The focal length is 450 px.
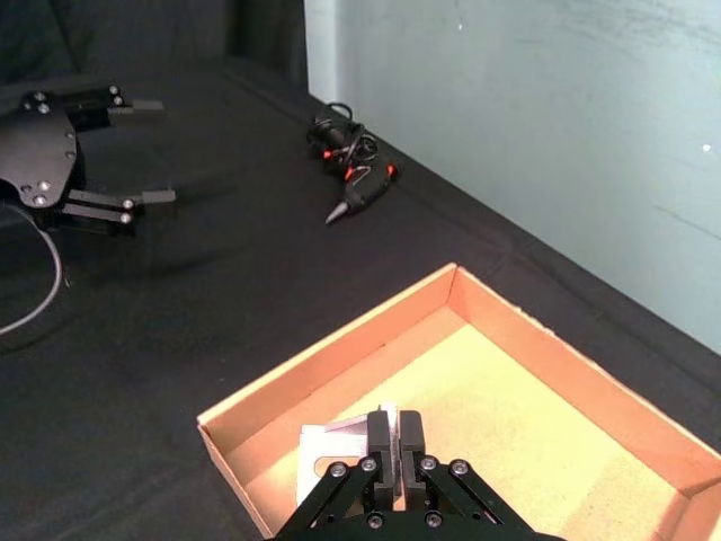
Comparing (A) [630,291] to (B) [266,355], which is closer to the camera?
(B) [266,355]

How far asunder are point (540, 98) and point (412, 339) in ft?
1.649

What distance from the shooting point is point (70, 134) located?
0.862 feet

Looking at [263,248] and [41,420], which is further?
[263,248]

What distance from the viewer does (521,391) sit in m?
0.295

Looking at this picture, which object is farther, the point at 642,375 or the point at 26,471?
the point at 642,375

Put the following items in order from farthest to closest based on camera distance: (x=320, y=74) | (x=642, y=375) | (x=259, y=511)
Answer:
1. (x=320, y=74)
2. (x=642, y=375)
3. (x=259, y=511)

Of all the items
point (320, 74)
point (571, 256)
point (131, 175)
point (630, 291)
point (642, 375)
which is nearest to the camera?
point (642, 375)

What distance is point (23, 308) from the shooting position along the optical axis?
312 millimetres

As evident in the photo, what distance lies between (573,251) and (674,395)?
1.427ft

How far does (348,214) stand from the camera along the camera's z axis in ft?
1.396

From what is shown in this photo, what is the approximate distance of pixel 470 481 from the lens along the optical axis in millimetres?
127

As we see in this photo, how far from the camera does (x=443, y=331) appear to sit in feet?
1.072

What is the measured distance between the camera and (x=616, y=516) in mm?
242

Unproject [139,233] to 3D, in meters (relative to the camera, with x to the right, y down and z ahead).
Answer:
(-0.189, -0.032, 0.379)

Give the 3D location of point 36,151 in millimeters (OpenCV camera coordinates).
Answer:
(-183, -68, 249)

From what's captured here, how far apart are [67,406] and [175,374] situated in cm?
6.2

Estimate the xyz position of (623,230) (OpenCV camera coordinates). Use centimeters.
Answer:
(37.5, -5.8, 62.6)

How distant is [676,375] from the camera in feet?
1.042

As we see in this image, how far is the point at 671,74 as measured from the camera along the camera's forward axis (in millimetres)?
511

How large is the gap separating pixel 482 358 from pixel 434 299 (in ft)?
0.178

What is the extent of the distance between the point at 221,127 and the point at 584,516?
20.16 inches

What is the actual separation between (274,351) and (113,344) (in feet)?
0.354
